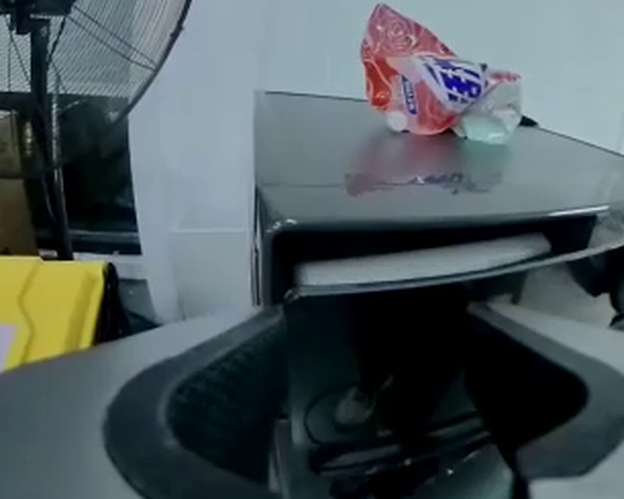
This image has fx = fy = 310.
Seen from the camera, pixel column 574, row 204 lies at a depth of 0.129 m.
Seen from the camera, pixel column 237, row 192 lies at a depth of 0.915 m.
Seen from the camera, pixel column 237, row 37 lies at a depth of 0.675 m.
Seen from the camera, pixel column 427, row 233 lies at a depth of 0.122 m.
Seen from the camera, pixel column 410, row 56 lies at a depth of 0.306 m.
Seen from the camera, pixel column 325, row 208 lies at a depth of 0.125 m.
